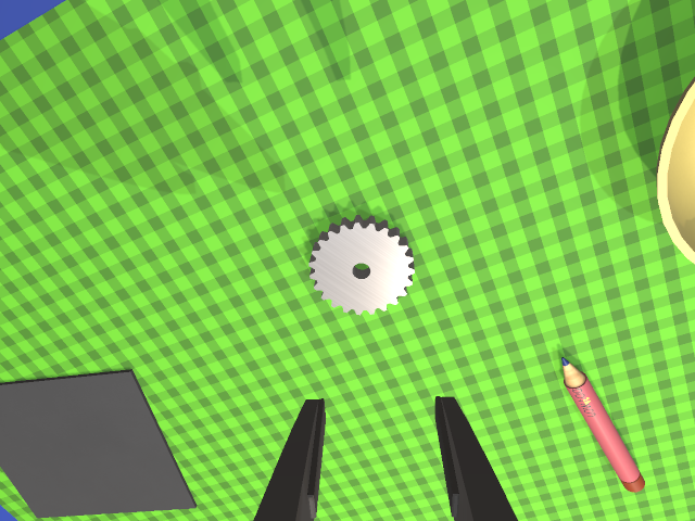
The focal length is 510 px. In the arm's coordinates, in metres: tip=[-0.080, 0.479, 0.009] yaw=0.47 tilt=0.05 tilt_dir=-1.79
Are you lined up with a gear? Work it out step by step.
Gear: at (366, 250)
Where the gripper would land: (380, 262)
Offset right in the picture: about -0.006 m
Offset up in the picture: about 0.005 m
Picture right, in the arm's axes = (cos(yaw), sin(yaw)) = (cos(0.47), sin(0.47)) = (0.892, 0.453)
Picture up, in the arm's axes = (-sin(yaw), cos(yaw)) = (-0.453, 0.892)
Move = offset right * picture right + offset up * picture up = -0.006 * (0.892, 0.453) + 0.005 * (-0.453, 0.892) = (-0.008, 0.002) m
Target = tip + move = (-0.080, 0.479) + (-0.008, 0.002) = (-0.088, 0.481) m
Distance to move = sqrt((-0.008)^2 + 0.002^2) = 0.008 m
Lined up (within 0.02 m)? 0.008 < 0.02, so yes
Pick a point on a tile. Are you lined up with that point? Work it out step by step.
Tile: at (87, 447)
Where the gripper would land: (380, 262)
Offset right in the picture: about -0.165 m
Offset up in the picture: about -0.118 m
Picture right, in the arm's axes = (cos(yaw), sin(yaw)) = (cos(0.47), sin(0.47)) = (0.892, 0.453)
Picture up, in the arm's axes = (-sin(yaw), cos(yaw)) = (-0.453, 0.892)
Move = offset right * picture right + offset up * picture up = -0.165 * (0.892, 0.453) + (-0.118) * (-0.453, 0.892) = (-0.094, -0.180) m
Target = tip + move = (-0.080, 0.479) + (-0.094, -0.180) = (-0.174, 0.299) m
Distance to move = sqrt((-0.094)^2 + (-0.180)^2) = 0.203 m
Lined up (within 0.02 m)? 0.203 >= 0.02, so no
